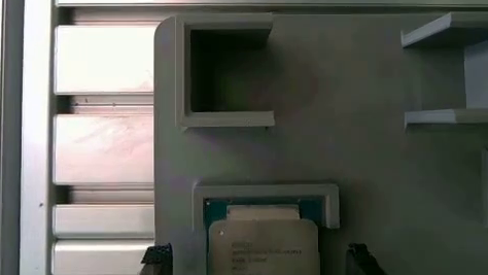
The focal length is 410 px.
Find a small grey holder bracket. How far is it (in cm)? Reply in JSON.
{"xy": [484, 58], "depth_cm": 16.3}
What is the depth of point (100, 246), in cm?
17.9
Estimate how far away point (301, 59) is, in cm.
17.7
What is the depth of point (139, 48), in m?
0.18
